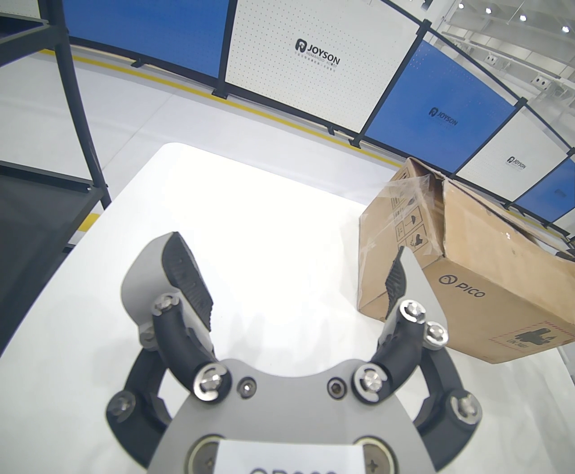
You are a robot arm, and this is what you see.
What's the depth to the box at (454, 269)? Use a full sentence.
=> Looking through the camera, the box at (454, 269) is about 22 cm away.
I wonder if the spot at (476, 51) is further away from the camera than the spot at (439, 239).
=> yes
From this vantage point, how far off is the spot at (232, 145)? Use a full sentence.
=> The depth of the spot at (232, 145) is 153 cm.
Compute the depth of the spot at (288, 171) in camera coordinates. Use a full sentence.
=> Relative to the camera, the spot at (288, 171) sits at a depth of 159 cm.
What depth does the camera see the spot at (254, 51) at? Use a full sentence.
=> The photo places the spot at (254, 51) at a depth of 170 cm.
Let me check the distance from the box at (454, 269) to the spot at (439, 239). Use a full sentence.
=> Between the box at (454, 269) and the spot at (439, 239), the distance is 4 cm.
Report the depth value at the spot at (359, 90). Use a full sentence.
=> In this image, the depth of the spot at (359, 90) is roughly 198 cm.
